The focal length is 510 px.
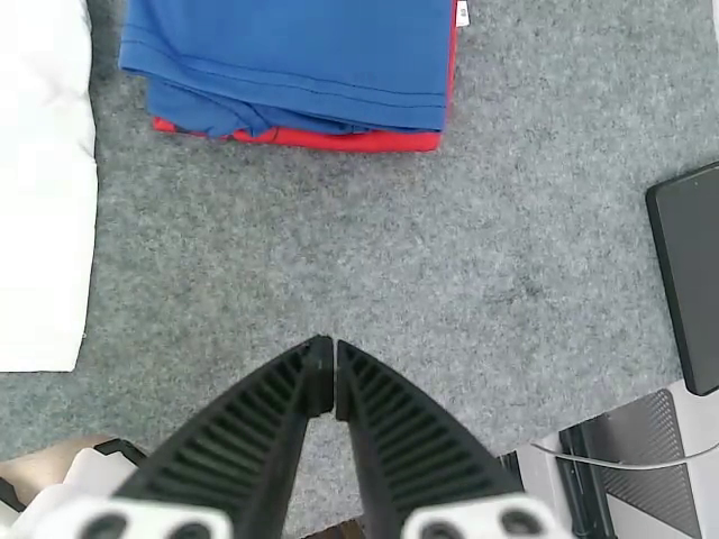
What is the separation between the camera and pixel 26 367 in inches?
9.48

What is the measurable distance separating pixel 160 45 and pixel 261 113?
50 mm

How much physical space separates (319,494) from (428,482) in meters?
0.23

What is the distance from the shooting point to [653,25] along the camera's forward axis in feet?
1.17

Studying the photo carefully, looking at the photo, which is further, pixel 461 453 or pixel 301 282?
pixel 301 282

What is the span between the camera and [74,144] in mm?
243

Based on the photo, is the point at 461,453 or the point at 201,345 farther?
the point at 201,345

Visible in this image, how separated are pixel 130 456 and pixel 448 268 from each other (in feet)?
0.67

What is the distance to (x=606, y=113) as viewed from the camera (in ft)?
1.14

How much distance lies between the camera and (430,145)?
0.29 metres

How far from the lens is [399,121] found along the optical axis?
0.821ft

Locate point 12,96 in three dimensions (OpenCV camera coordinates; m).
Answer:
(-0.165, -0.081, 0.233)

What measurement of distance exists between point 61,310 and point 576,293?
30.8 cm

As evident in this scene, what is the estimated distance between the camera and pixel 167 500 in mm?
76

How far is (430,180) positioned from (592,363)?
0.574 ft

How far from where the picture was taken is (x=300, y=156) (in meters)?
0.28

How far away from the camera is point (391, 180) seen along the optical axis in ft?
0.98

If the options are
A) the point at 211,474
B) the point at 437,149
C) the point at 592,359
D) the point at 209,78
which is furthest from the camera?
the point at 592,359

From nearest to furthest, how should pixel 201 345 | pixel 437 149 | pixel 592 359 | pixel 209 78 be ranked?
pixel 209 78 < pixel 201 345 < pixel 437 149 < pixel 592 359

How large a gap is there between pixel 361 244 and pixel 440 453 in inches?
8.25

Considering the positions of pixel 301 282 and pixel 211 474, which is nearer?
pixel 211 474

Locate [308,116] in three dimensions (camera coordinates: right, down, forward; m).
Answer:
(-0.030, -0.076, 0.249)

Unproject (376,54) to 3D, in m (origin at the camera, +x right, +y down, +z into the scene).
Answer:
(0.003, -0.106, 0.249)
